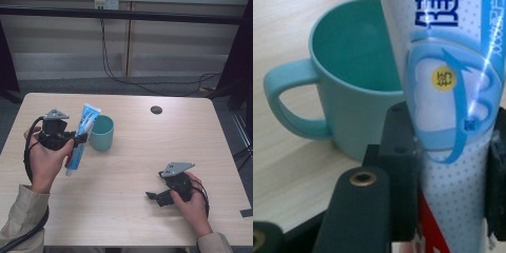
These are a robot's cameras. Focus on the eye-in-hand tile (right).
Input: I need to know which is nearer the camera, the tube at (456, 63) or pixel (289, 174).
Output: That would be the tube at (456, 63).
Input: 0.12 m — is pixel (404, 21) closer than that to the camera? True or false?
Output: True.
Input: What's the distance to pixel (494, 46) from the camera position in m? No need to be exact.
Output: Roughly 0.08 m from the viewpoint.
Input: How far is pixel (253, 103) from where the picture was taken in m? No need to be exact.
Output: Its depth is about 0.29 m.
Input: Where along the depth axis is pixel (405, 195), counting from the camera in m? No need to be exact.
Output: That's 0.08 m.
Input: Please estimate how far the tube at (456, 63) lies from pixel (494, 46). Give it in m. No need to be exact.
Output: roughly 0.01 m
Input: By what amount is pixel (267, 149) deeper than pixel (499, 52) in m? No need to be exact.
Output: Pixel (267, 149) is 0.19 m farther back.
